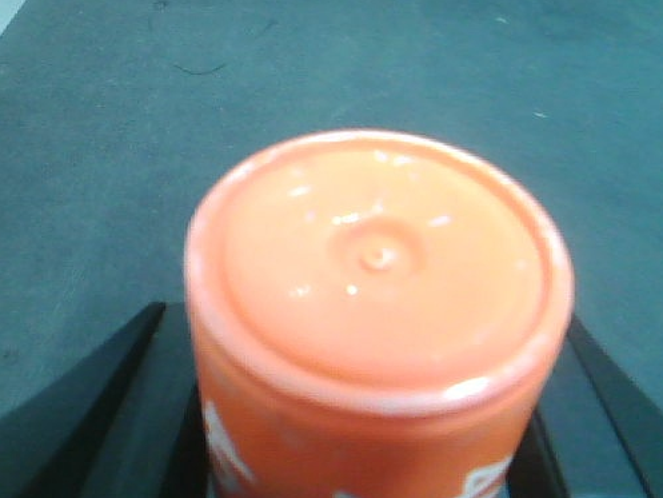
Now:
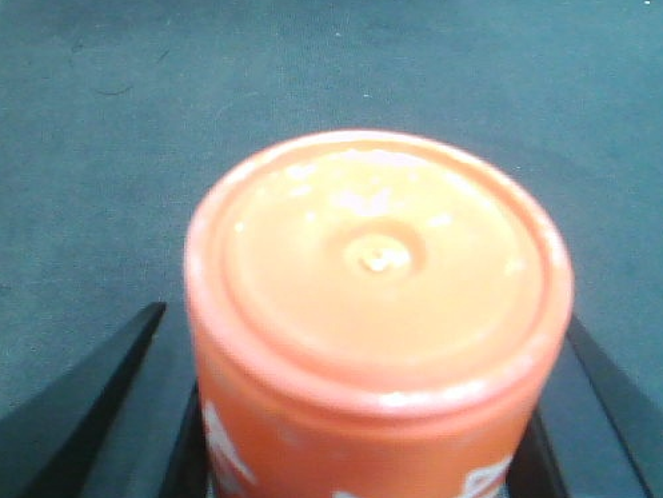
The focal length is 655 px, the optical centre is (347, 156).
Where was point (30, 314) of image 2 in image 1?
hidden
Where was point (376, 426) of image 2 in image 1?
moved
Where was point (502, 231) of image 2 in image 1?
moved
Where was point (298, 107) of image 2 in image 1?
[442, 121]
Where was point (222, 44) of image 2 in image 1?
[344, 19]
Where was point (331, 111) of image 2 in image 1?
[489, 133]
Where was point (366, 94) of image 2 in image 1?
[539, 112]
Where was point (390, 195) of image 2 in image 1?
moved
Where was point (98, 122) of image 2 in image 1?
[173, 111]
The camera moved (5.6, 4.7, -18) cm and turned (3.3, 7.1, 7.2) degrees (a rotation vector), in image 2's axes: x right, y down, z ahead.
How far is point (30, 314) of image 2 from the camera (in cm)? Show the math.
Match in image 1: hidden, so can't triangulate
Estimated depth ≈ 47.2 cm
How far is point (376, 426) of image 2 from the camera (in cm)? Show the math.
Match in image 1: it moved, so can't triangulate
Estimated depth ≈ 7.4 cm
